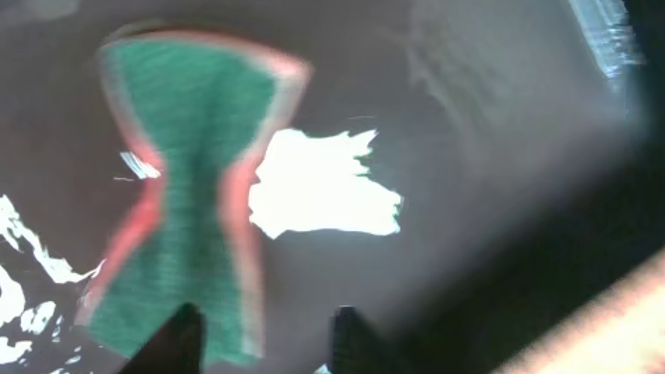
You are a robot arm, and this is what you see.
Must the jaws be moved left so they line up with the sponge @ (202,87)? yes
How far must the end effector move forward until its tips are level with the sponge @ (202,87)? The sponge @ (202,87) is 4.9 cm ahead.
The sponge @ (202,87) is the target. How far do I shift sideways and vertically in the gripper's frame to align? Move the gripper 1.7 cm left and 3.7 cm up.
